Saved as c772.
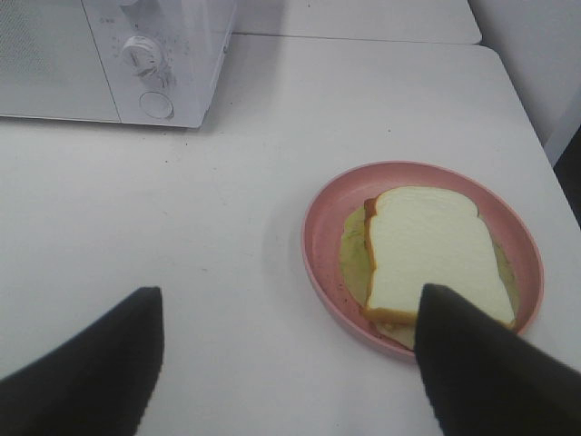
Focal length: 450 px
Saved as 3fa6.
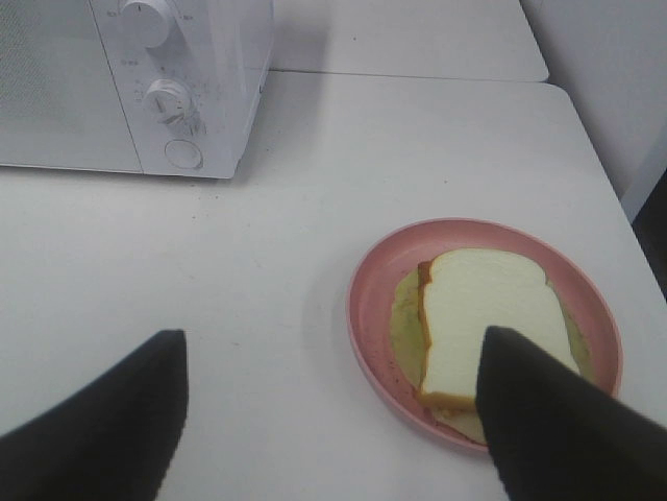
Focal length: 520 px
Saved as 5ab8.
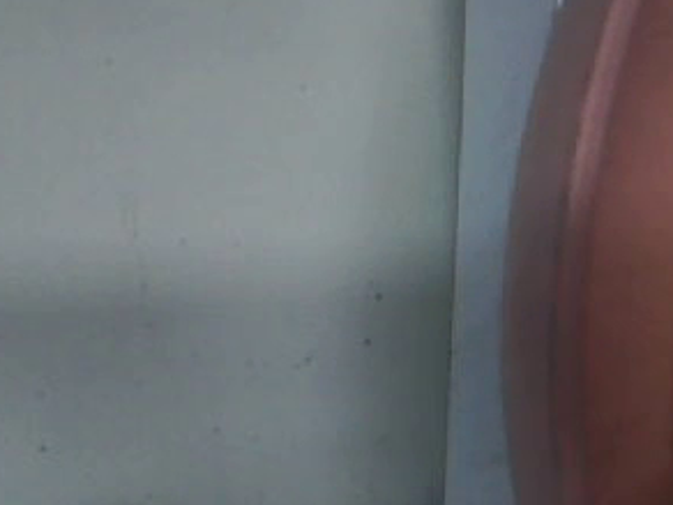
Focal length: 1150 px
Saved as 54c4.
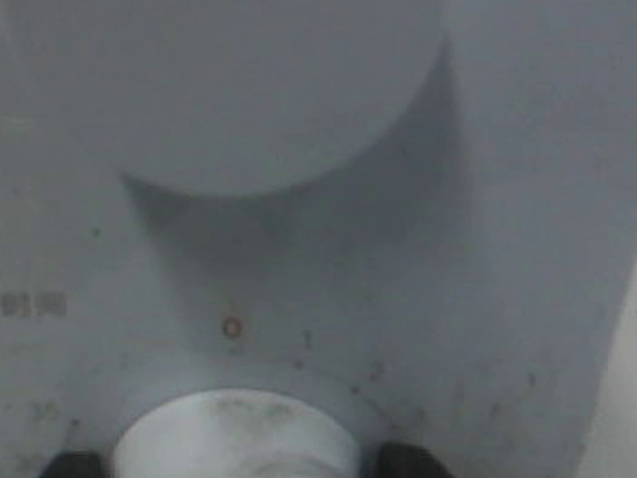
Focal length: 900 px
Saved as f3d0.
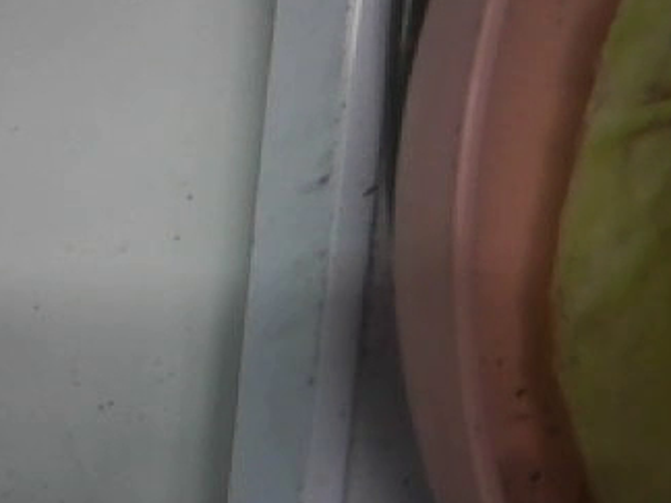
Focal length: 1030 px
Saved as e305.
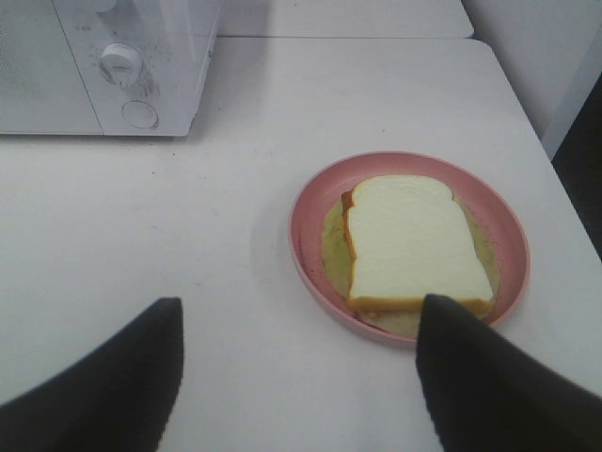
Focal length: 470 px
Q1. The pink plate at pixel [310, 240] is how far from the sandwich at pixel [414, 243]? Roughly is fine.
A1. 10 cm

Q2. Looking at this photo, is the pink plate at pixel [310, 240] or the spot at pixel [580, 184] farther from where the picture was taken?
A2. The spot at pixel [580, 184]

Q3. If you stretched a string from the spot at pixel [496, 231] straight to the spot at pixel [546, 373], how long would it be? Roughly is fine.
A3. 38 cm

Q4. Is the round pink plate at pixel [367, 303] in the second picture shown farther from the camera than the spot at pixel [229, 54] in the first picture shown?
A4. Nope

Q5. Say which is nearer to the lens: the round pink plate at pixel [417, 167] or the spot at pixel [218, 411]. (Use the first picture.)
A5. The spot at pixel [218, 411]

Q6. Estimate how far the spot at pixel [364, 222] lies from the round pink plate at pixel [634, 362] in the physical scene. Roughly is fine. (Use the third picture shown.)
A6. 7 cm

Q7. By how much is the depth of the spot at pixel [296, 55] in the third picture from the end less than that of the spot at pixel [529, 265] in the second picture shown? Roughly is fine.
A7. 34 cm

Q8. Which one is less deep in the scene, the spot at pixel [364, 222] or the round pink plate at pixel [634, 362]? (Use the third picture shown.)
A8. The round pink plate at pixel [634, 362]

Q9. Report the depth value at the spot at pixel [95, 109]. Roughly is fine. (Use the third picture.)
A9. 19 cm

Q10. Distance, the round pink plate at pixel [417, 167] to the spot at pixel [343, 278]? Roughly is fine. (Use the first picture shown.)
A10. 15 cm

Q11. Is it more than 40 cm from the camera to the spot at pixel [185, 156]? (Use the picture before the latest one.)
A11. Nope

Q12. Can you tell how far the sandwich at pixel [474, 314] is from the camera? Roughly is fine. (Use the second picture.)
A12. 39 cm

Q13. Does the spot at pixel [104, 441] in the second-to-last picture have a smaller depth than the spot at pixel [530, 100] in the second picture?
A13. Yep

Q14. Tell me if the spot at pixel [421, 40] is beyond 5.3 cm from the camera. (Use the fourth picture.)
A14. Yep

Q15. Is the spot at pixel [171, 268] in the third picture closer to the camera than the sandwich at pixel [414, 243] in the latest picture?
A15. Yep

